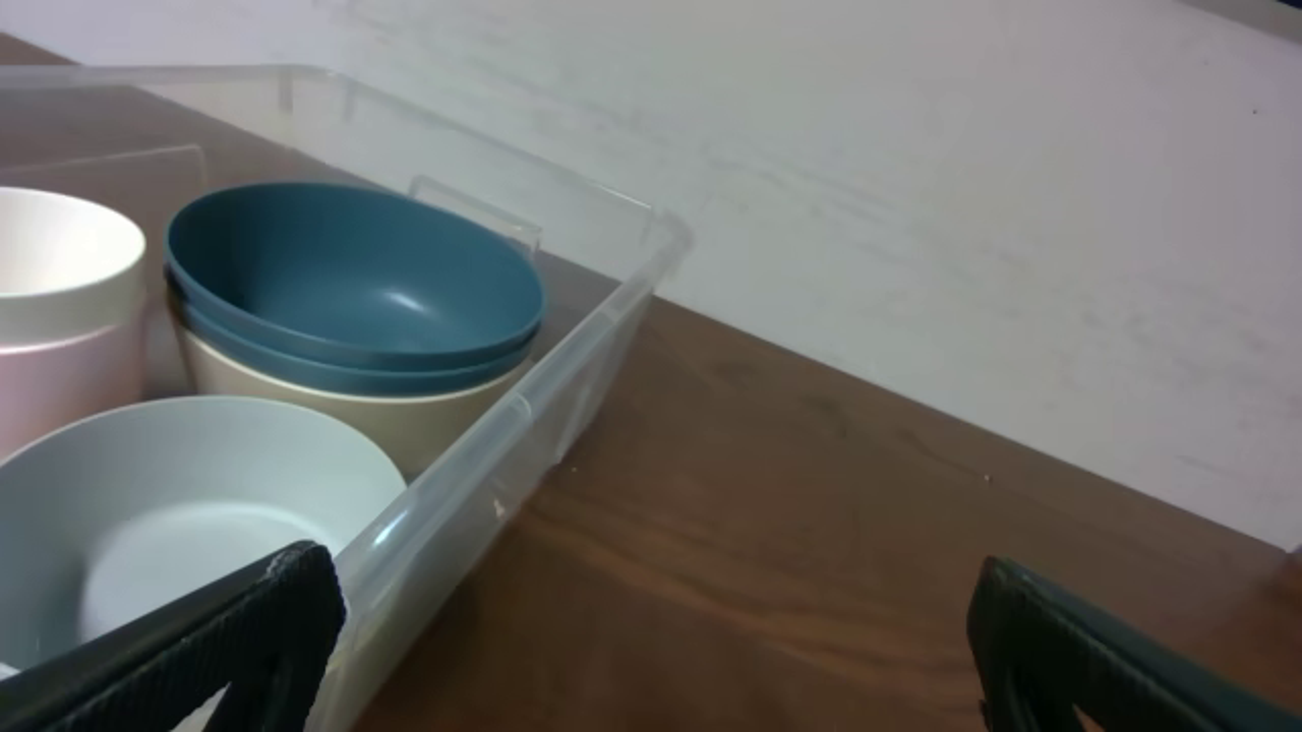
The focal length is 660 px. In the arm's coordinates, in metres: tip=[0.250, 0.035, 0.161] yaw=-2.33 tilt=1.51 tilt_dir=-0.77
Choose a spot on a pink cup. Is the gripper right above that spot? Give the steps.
Pink cup: pixel (74, 377)
Where the gripper would land: below the picture
Error right in the picture ≈ -0.178 m
Error up in the picture ≈ 0.123 m
Picture right, in the arm's axes = (cos(yaw), sin(yaw)) = (cos(-2.33), sin(-2.33)) = (-0.688, -0.725)
Picture up, in the arm's axes = (-sin(yaw), cos(yaw)) = (0.725, -0.688)
Move = error right · picture right + error up · picture up = -0.178 · (-0.688, -0.725) + 0.123 · (0.725, -0.688) = (0.212, 0.044) m
New position = tip + move = (0.250, 0.035) + (0.212, 0.044) = (0.462, 0.079) m
Length of the move = √(0.212² + 0.044²) = 0.217 m
Lined up (within 0.02 m)? 0.217 ≥ 0.02, so no
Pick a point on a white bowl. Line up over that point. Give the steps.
White bowl: pixel (413, 425)
Where the gripper would land: below the picture
Error right in the picture ≈ -0.075 m
Error up in the picture ≈ 0.167 m
Picture right, in the arm's axes = (cos(yaw), sin(yaw)) = (cos(-2.33), sin(-2.33)) = (-0.688, -0.725)
Picture up, in the arm's axes = (-sin(yaw), cos(yaw)) = (0.725, -0.688)
Move = error right · picture right + error up · picture up = -0.075 · (-0.688, -0.725) + 0.167 · (0.725, -0.688) = (0.173, -0.061) m
New position = tip + move = (0.250, 0.035) + (0.173, -0.061) = (0.423, -0.026) m
Length of the move = √(0.173² + (-0.061)²) = 0.183 m
Lined up before the move (within 0.02 m)? 0.183 ≥ 0.02, so no
